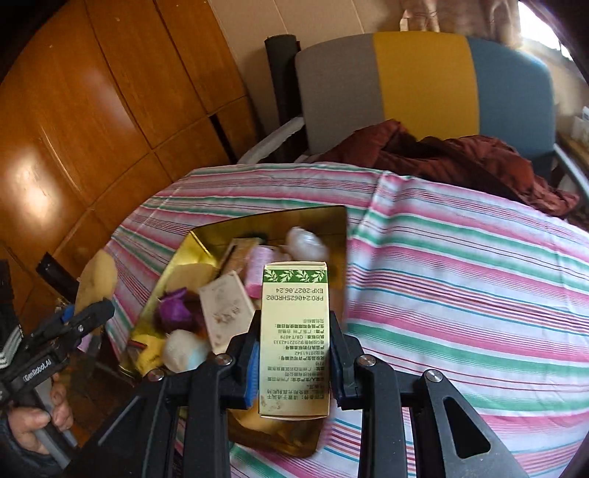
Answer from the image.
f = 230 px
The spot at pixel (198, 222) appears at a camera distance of 488 mm.
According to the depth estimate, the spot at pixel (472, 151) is 339 mm from the camera.
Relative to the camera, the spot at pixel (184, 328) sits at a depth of 276 mm.
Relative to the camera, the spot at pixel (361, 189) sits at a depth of 375 mm.
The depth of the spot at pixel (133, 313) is 354 mm.
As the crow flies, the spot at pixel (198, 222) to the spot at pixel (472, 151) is 646 mm.
